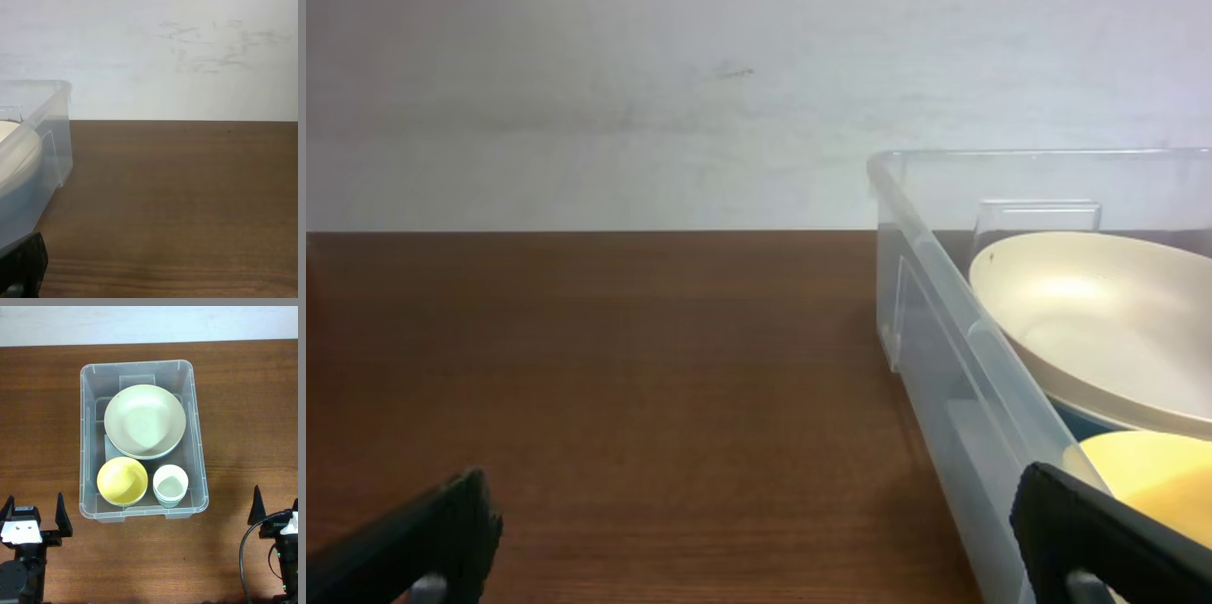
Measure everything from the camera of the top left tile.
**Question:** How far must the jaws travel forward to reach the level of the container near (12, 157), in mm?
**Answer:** 156 mm

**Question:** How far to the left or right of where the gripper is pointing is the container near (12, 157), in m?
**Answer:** left by 0.156 m

